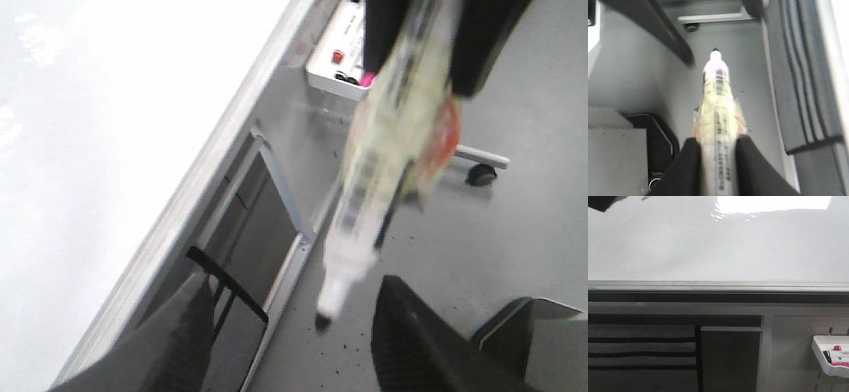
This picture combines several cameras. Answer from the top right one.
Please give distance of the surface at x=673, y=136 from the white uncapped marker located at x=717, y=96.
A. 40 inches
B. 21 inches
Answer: A
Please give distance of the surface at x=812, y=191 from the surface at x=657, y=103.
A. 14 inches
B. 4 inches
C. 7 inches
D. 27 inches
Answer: D
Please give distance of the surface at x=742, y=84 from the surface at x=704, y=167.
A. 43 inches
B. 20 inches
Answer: A
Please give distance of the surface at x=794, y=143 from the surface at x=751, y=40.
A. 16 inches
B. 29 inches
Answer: B
